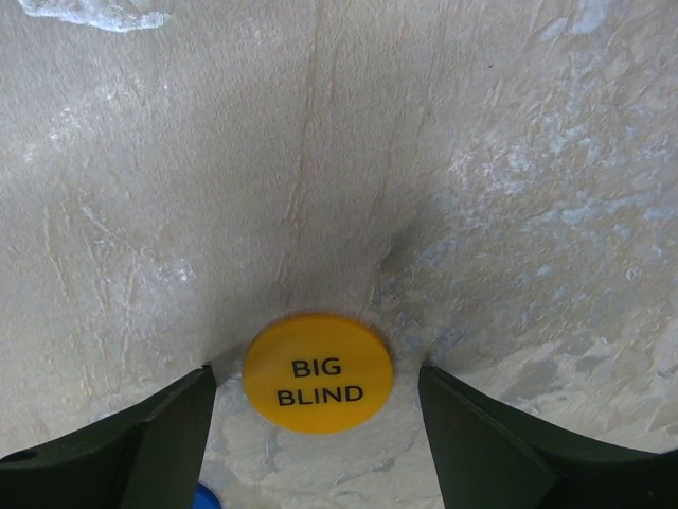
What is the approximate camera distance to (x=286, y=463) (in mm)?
172

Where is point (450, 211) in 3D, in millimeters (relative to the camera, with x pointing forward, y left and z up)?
(126, -30, 12)

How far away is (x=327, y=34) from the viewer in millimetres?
105

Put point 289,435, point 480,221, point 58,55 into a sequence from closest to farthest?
point 58,55 < point 480,221 < point 289,435

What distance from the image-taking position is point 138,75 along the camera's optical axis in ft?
0.35

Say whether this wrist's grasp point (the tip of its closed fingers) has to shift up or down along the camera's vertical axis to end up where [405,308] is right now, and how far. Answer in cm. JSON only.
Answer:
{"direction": "up", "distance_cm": 2.1}

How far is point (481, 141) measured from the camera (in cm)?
11.8

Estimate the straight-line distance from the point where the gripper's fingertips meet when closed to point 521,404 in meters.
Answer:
0.07

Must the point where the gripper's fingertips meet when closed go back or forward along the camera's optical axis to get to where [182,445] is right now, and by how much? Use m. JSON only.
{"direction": "back", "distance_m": 0.040}

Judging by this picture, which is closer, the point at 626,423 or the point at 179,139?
the point at 179,139

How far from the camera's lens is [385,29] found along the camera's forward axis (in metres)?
0.10

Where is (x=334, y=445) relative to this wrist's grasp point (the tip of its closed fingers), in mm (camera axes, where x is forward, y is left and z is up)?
(23, -5, -33)

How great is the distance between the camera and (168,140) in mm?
114

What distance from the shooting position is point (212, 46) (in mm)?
105

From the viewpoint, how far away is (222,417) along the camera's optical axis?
0.16m

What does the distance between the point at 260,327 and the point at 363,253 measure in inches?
1.59

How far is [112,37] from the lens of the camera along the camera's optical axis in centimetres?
10.3

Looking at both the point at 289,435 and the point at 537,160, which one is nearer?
the point at 537,160

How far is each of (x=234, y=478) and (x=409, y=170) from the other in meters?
0.14

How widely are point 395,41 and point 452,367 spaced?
10.1 centimetres

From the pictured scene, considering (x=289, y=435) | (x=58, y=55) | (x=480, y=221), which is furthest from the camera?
(x=289, y=435)

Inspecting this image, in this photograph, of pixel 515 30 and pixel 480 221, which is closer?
pixel 515 30

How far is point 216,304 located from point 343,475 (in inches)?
3.51

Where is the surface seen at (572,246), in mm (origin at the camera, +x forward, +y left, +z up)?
(133, -67, 2)

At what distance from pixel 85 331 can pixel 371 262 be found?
0.301ft

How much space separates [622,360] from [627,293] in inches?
1.07

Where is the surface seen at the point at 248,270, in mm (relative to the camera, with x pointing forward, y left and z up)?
(133, 26, -5)
